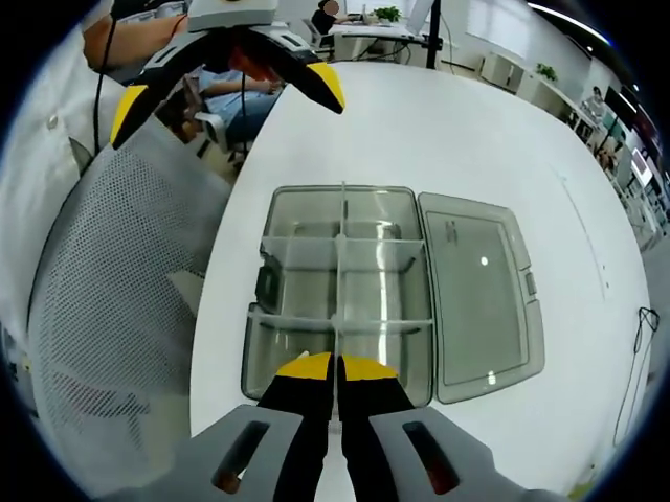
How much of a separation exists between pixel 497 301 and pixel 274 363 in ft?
0.620

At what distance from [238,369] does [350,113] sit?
1.236ft

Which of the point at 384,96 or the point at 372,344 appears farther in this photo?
the point at 384,96

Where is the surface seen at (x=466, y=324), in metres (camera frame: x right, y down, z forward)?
(0.097, 0.051, 0.139)

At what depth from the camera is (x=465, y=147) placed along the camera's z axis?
0.262 metres

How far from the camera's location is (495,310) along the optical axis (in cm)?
14.4

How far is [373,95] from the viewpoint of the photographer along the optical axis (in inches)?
13.46

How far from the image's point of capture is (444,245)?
0.538ft

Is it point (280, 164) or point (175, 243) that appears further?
point (280, 164)

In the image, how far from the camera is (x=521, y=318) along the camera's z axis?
0.447ft

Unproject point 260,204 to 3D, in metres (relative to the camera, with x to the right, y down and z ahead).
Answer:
(-0.083, -0.057, 0.228)

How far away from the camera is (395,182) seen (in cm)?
23.1

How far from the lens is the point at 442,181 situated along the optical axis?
23.1 centimetres

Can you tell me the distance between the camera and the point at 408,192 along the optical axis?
16.6 centimetres

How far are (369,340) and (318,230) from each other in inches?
4.24

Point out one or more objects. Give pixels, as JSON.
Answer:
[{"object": "short dividers", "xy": [338, 279]}]

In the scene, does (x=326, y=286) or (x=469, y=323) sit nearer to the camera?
(x=469, y=323)

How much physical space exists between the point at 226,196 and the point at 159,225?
9.5cm
